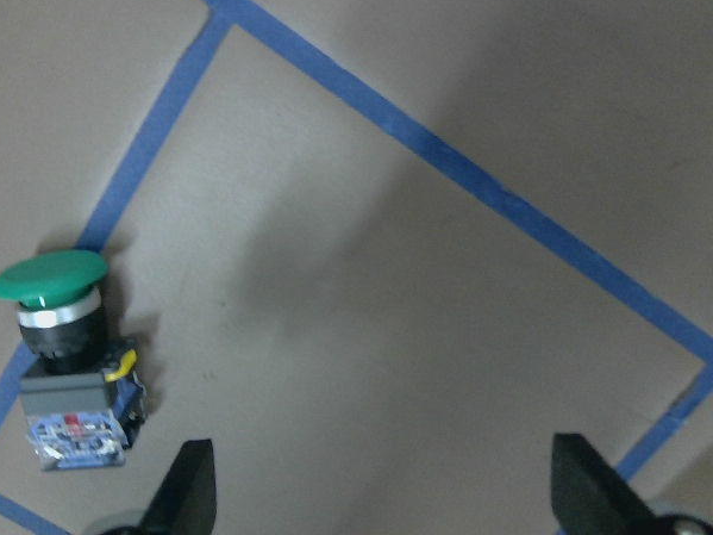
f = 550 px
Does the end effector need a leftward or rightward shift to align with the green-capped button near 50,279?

Left.

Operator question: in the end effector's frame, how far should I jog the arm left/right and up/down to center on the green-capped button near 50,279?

112 mm to the left, then 44 mm up.

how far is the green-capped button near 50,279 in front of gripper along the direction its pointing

About 37 mm.

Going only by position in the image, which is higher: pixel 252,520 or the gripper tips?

The gripper tips.

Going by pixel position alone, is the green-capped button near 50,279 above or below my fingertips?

Above.

